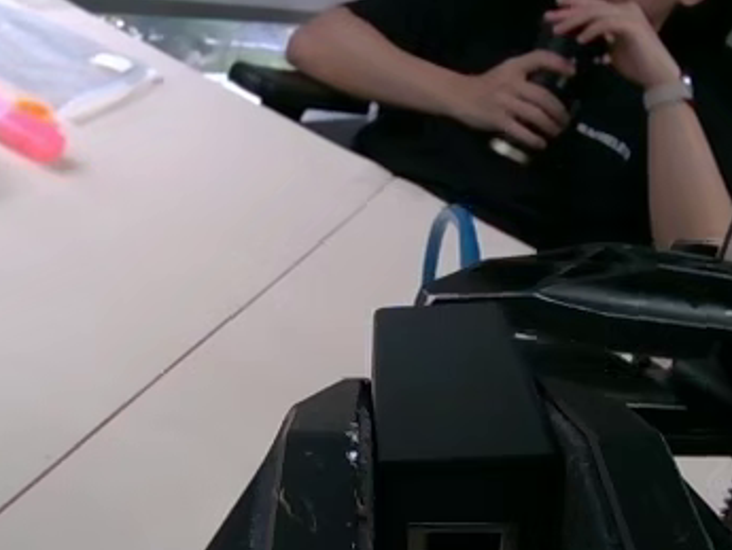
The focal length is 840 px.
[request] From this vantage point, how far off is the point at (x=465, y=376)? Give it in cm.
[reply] 8.9 cm
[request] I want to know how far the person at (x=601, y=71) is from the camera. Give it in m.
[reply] 1.016 m
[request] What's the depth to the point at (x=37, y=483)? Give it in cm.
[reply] 28.7 cm
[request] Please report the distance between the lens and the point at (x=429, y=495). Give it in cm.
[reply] 7.5 cm
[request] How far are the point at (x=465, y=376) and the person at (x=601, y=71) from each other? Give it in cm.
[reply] 99.7 cm
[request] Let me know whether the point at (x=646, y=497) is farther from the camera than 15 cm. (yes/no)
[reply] no
